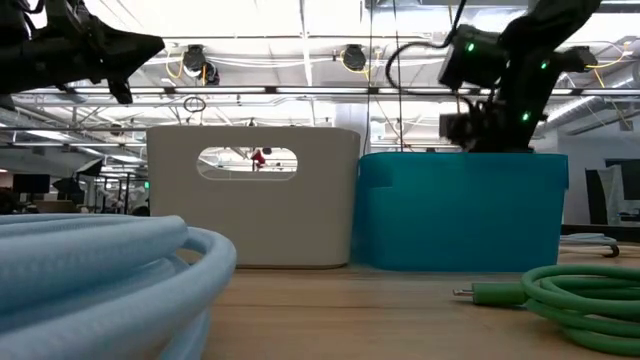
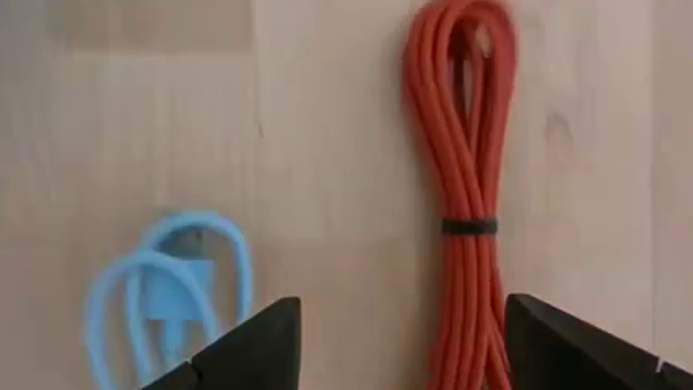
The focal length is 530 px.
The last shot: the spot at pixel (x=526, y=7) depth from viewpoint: 17.3 cm
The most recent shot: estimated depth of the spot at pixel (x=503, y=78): 15.1 cm
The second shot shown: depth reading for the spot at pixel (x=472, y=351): 14.5 cm
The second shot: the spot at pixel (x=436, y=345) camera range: 15.1 cm
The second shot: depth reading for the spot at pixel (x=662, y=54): 19.3 cm
